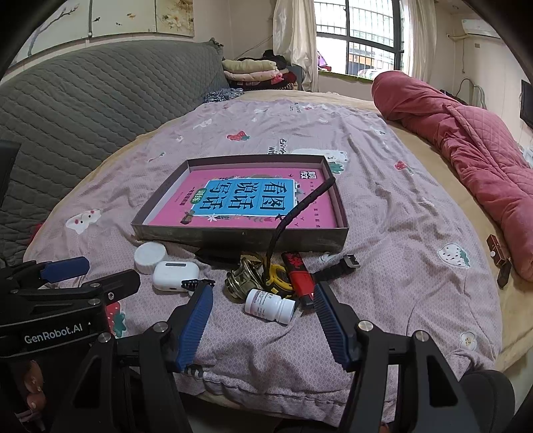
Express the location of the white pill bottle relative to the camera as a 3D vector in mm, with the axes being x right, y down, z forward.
(-3, 68, 188)

